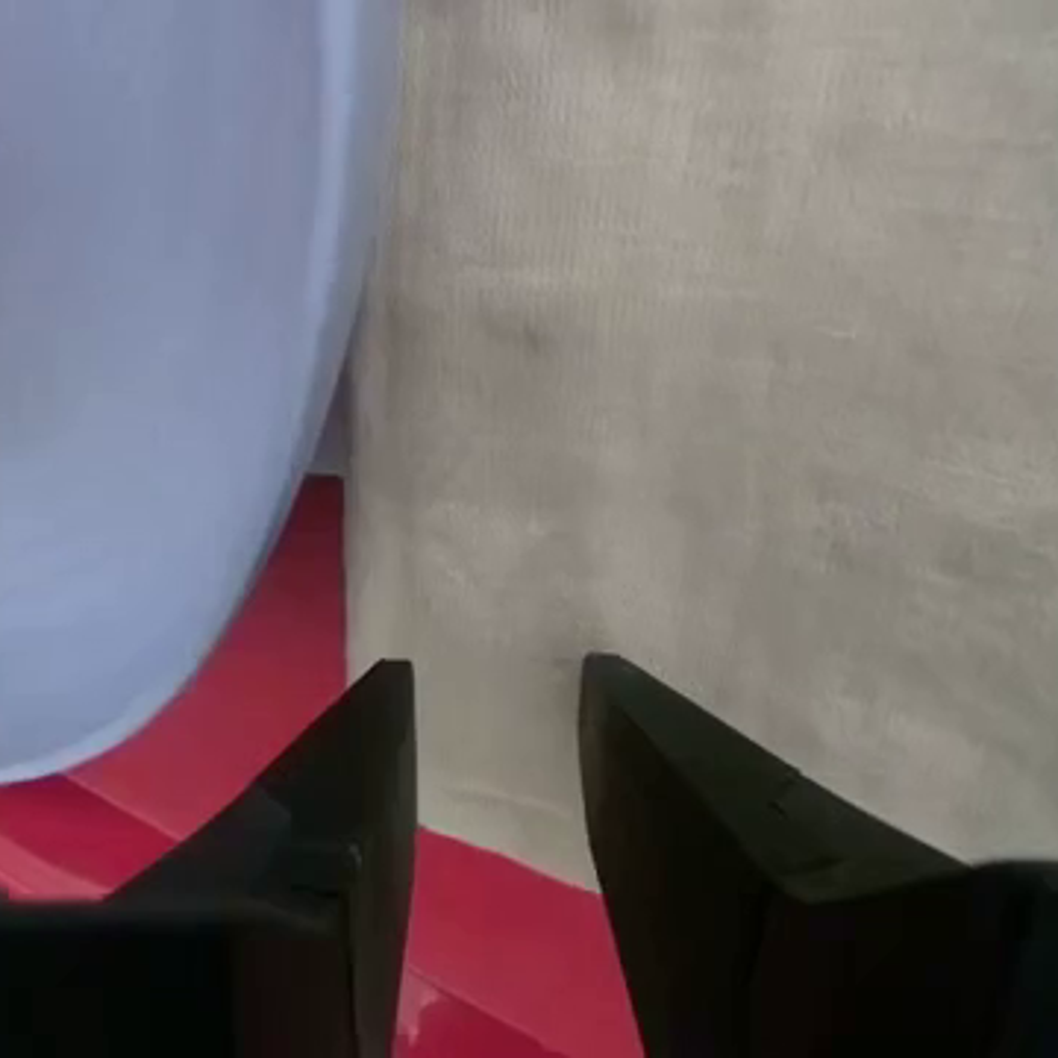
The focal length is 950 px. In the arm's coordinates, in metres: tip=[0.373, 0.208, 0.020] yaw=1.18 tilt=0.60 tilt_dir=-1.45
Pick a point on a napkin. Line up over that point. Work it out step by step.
Napkin: at (827, 386)
Where the gripper would land: (540, 629)
Error right in the picture ≈ 0.023 m
Error up in the picture ≈ 0.039 m
Picture right, in the arm's axes = (cos(yaw), sin(yaw)) = (cos(1.18), sin(1.18)) = (0.381, 0.925)
Picture up, in the arm's axes = (-sin(yaw), cos(yaw)) = (-0.925, 0.381)
Move = error right × picture right + error up × picture up = 0.023 × (0.381, 0.925) + 0.039 × (-0.925, 0.381) = (-0.027, 0.036) m
Target = tip + move = (0.373, 0.208) + (-0.027, 0.036) = (0.346, 0.244) m
Distance to move = √((-0.027)² + 0.036²) = 0.045 m
Lined up to begin with (within 0.02 m)? 0.045 ≥ 0.02, so no
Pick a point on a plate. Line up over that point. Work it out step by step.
Plate: at (36, 386)
Where the gripper would land: (540, 629)
Error right in the picture ≈ -0.078 m
Error up in the picture ≈ 0.016 m
Picture right, in the arm's axes = (cos(yaw), sin(yaw)) = (cos(1.18), sin(1.18)) = (0.381, 0.925)
Picture up, in the arm's axes = (-sin(yaw), cos(yaw)) = (-0.925, 0.381)
Move = error right × picture right + error up × picture up = -0.078 × (0.381, 0.925) + 0.016 × (-0.925, 0.381) = (-0.045, -0.066) m
Target = tip + move = (0.373, 0.208) + (-0.045, -0.066) = (0.328, 0.142) m
Distance to move = √((-0.045)² + (-0.066)²) = 0.080 m
Lined up to begin with (within 0.02 m)? 0.080 ≥ 0.02, so no
